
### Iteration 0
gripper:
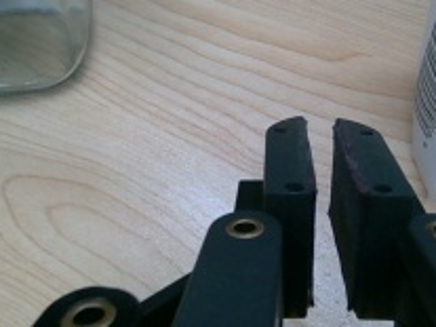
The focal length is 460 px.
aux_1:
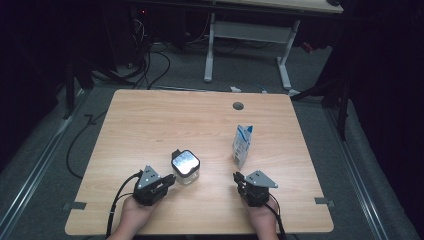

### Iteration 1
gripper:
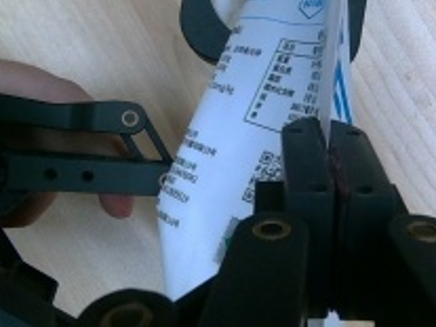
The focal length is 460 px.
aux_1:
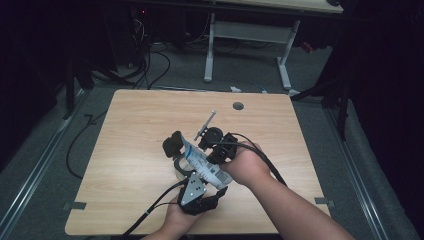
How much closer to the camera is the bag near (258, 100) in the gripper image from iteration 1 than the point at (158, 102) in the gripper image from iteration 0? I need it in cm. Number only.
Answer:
6.4
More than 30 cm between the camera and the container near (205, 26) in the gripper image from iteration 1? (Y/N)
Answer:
N
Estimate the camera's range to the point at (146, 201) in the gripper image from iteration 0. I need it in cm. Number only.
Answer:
15.5
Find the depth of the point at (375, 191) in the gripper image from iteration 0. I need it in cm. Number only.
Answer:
7.3
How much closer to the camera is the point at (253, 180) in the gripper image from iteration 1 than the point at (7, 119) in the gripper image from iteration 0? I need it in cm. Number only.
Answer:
5.5
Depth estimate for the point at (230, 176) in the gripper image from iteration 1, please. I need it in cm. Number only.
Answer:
13.2
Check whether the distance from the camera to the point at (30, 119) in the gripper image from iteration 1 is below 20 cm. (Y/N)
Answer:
Y
